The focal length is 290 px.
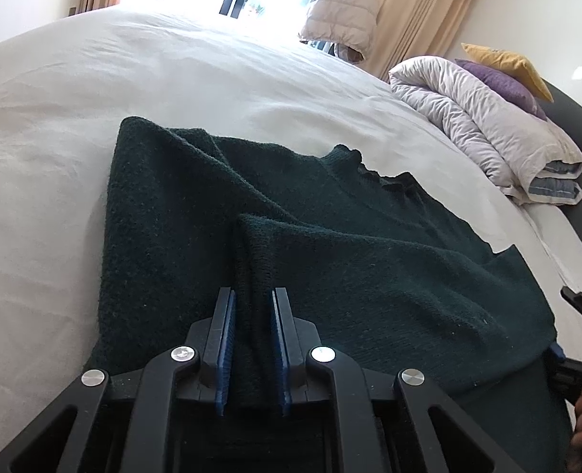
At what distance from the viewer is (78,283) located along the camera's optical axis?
3.74 inches

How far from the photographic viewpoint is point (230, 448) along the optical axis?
0.083m

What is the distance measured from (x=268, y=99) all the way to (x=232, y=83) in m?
0.051

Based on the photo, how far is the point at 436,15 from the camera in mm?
1679

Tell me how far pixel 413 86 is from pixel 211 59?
1142 mm

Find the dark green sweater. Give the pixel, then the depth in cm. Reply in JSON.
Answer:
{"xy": [212, 210], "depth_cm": 14.0}

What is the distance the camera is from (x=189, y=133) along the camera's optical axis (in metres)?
0.169

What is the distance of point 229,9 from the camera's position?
1695mm

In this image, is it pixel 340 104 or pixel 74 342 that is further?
pixel 340 104

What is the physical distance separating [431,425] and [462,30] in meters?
2.963

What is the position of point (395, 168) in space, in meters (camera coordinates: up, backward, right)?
(0.090, -0.375, 0.143)

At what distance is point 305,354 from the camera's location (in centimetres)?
8.1

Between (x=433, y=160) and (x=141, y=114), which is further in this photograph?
(x=433, y=160)

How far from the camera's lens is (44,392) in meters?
0.062

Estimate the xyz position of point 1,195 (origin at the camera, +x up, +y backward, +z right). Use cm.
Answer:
(1.9, -9.4, -14.5)

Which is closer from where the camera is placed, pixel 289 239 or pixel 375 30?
pixel 289 239

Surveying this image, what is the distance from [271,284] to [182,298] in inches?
1.54

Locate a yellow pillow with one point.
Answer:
(509, 62)

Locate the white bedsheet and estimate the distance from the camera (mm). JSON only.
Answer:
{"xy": [21, 163], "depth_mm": 112}

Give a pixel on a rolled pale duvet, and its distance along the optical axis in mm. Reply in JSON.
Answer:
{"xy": [480, 124], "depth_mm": 900}

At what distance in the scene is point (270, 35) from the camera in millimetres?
974
